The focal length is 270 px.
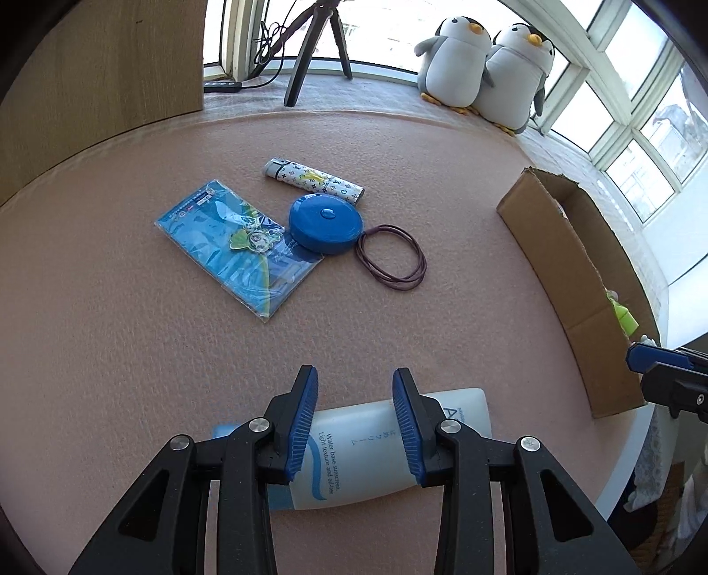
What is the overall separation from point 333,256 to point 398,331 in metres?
0.06

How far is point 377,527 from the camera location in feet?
0.35

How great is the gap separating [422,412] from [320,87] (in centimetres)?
44.2

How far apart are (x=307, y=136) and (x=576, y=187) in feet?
1.18

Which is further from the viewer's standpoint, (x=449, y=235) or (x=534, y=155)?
(x=534, y=155)

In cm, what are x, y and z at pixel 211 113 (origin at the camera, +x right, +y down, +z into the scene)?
(-17.4, -22.8, 23.5)

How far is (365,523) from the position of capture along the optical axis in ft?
0.35

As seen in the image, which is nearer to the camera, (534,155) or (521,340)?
(521,340)

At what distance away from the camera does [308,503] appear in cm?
9.1

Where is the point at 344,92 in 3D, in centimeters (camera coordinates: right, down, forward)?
(-1.8, -32.1, 32.7)

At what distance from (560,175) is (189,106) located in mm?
463

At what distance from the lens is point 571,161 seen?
605mm

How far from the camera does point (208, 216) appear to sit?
15.8 cm

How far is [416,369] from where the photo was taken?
0.507ft

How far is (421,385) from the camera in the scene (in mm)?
151

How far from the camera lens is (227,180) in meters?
0.19

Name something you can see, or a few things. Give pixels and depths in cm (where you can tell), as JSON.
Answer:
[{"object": "tripod", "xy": [307, 48]}, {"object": "white sunscreen bottle", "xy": [375, 455], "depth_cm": 10.2}]
